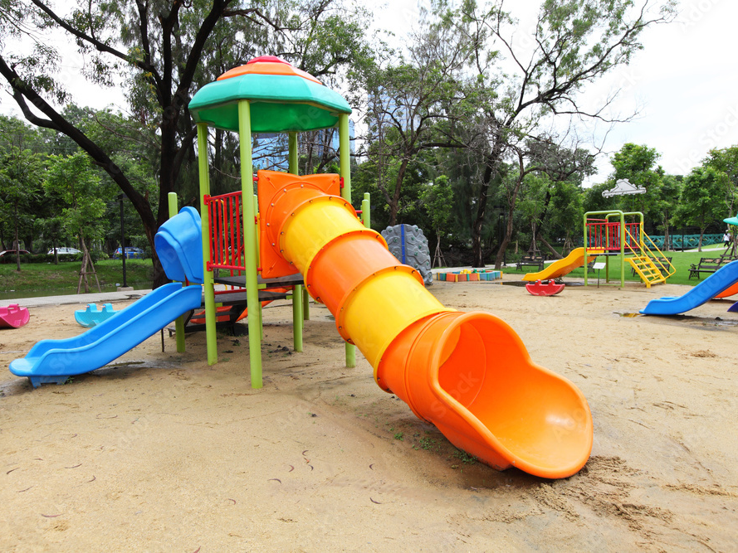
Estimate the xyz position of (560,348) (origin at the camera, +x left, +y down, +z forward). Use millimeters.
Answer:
(-2565, 966, 6307)

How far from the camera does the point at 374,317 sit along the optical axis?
11.1 feet

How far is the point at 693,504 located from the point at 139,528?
288cm

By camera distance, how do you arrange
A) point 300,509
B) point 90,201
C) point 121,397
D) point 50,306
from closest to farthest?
point 300,509
point 121,397
point 50,306
point 90,201

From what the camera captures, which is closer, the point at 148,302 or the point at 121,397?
the point at 121,397

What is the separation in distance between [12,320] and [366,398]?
8.27m

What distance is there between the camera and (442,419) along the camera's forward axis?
285cm

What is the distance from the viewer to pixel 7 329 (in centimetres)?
886

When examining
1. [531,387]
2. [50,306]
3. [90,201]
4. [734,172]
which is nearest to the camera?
[531,387]

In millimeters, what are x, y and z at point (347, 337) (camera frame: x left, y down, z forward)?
(171, 480, 3713)

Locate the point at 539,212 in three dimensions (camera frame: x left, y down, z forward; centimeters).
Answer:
(-1009, -379, 2794)

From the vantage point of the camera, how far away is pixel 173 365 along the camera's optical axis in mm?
5879

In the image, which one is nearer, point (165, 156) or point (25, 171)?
point (165, 156)

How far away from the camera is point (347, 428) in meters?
3.67

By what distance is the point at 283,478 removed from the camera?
2.84 metres

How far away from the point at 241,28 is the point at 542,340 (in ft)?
45.1

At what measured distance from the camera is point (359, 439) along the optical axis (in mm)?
3437

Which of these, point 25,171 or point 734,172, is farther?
point 734,172

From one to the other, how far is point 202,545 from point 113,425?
2.06m

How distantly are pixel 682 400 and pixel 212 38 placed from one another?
50.6ft

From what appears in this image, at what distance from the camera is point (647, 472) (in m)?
2.91

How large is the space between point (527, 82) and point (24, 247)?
4799 centimetres

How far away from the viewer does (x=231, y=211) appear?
16.8ft
